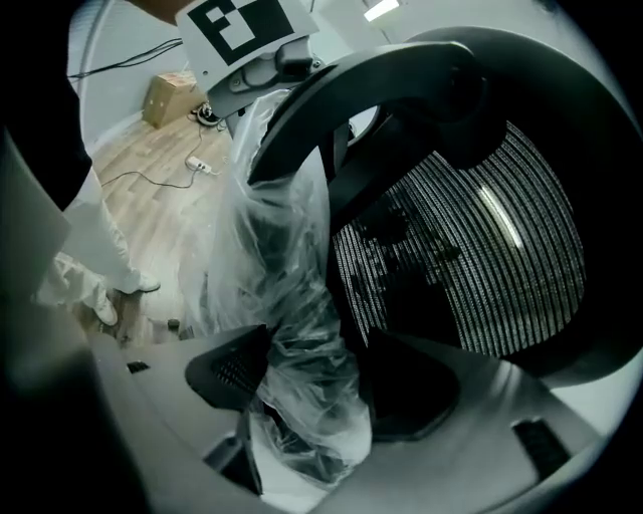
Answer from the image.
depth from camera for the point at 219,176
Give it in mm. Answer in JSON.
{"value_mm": 1225}

